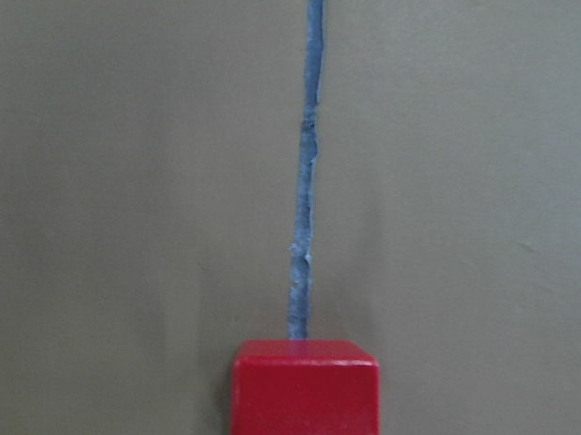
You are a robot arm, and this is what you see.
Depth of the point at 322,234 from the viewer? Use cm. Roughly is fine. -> It's about 20 centimetres away.
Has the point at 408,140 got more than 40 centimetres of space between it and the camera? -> No
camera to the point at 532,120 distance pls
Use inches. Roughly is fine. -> Depth: 9 inches.
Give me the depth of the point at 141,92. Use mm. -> It's roughly 210 millimetres from the lens.
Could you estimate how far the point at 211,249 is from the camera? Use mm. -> That's 202 millimetres.
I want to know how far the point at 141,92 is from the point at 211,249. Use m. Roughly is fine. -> I'd say 0.08 metres.
